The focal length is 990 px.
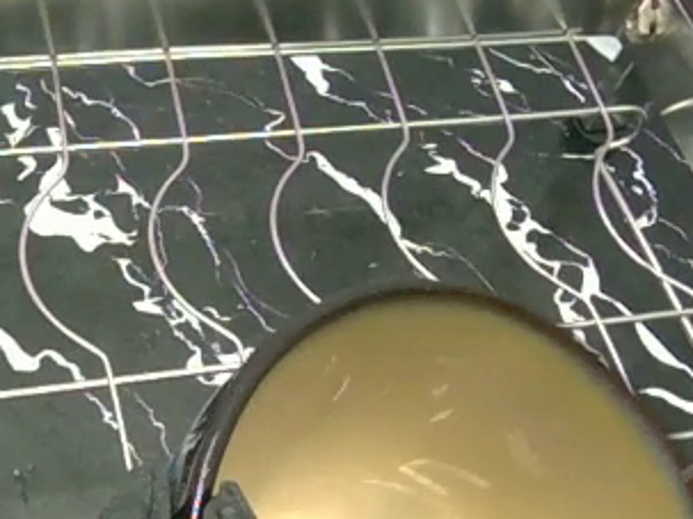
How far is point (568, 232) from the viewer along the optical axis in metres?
0.402

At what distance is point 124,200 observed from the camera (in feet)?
1.170

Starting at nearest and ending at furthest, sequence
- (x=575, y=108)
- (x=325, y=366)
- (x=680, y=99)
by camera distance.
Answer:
(x=325, y=366) < (x=680, y=99) < (x=575, y=108)

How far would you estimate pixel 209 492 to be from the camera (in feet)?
0.420

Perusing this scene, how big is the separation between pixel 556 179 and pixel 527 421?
0.821ft

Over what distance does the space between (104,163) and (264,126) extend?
6.6cm

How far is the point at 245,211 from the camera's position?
36.8cm

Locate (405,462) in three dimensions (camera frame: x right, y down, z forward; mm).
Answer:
(10, 35, 171)

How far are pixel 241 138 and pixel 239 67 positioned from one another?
3.7 centimetres

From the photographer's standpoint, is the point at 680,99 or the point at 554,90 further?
the point at 554,90

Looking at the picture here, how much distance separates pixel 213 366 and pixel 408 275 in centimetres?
8.7

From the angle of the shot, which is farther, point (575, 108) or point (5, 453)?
point (575, 108)

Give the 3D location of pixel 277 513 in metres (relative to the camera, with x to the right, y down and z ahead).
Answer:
(-0.011, 0.041, 0.155)

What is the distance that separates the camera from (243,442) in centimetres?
15.2

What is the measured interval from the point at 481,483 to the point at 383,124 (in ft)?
0.823

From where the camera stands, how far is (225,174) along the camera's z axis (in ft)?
1.230

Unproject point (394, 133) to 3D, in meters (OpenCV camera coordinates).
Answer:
(0.017, -0.049, 0.409)

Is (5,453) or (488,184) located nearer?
(5,453)

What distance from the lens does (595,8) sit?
15.60 inches

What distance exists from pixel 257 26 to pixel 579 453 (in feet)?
0.920

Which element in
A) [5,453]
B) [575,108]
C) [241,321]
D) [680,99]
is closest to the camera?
[5,453]

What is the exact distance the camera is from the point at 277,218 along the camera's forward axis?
37.0 centimetres

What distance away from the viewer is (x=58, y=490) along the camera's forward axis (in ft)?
0.950
